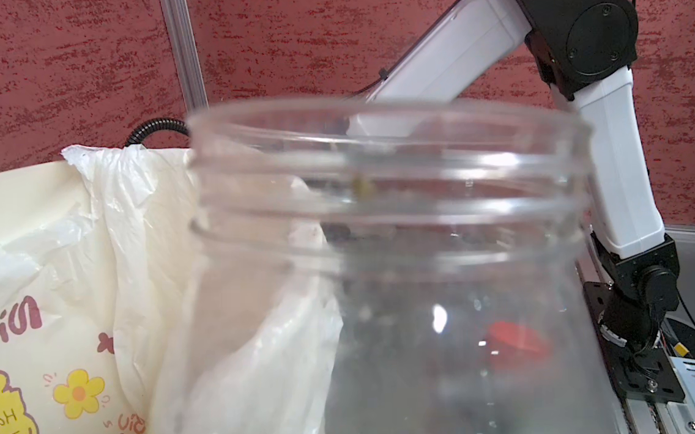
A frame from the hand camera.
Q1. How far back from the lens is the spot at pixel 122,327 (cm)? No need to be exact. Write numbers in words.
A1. thirty-two centimetres

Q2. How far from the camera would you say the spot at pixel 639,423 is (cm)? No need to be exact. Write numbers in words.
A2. forty-one centimetres

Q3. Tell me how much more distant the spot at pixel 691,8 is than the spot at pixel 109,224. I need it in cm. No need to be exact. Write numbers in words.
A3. thirty-one centimetres

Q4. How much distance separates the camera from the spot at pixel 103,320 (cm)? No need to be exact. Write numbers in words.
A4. thirty-two centimetres

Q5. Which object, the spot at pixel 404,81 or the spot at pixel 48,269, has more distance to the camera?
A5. the spot at pixel 404,81

